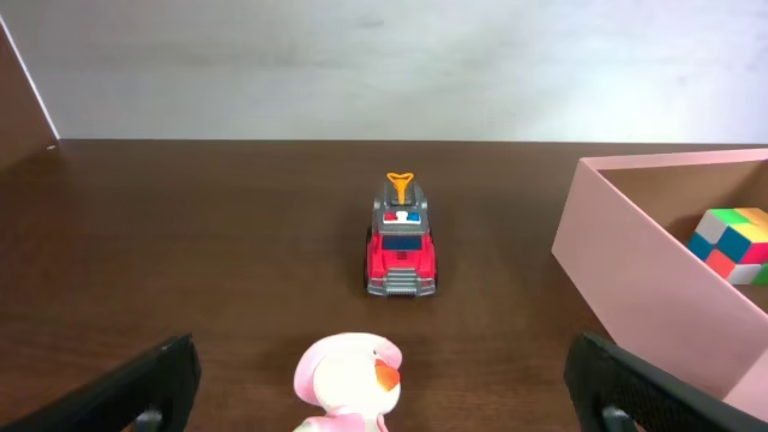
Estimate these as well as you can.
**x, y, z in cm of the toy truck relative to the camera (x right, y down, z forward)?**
(1.3, 3.9, 32.5)

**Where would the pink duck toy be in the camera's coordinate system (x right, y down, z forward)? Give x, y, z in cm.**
(-2.2, 9.4, 22.9)

